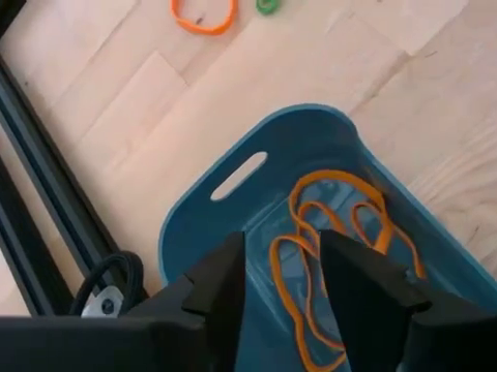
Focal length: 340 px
From the hand camera's perspective, the blue basket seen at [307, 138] is offset from the gripper centerline by 24 mm up.
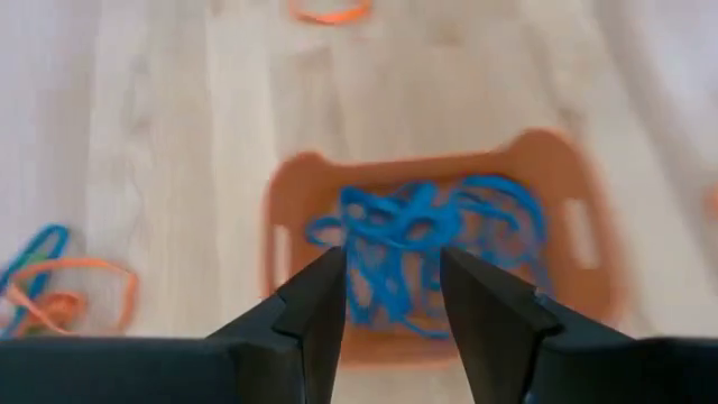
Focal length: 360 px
From the hand camera's perspective, the orange basket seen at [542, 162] is offset from the gripper centerline by 13 mm up.
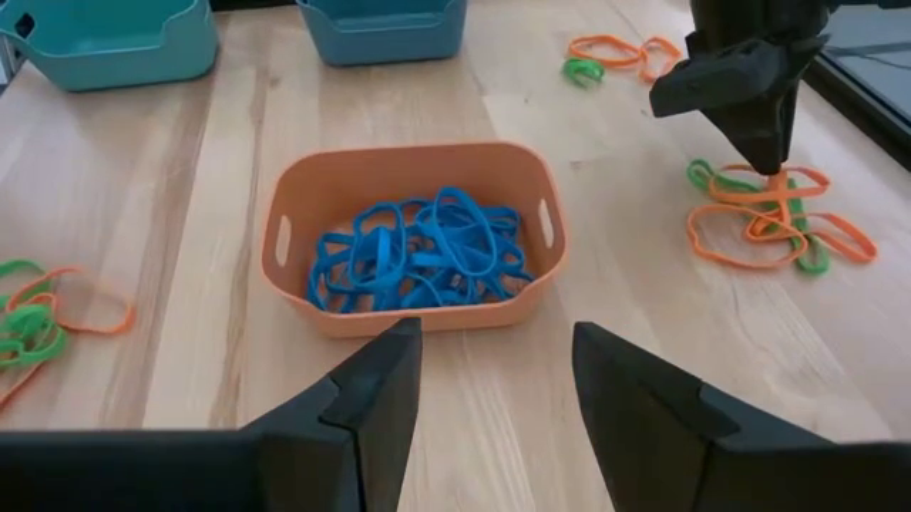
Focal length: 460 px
From the hand camera's perspective, the blue basket seen at [422, 26] is offset from the gripper centerline by 106 mm up.
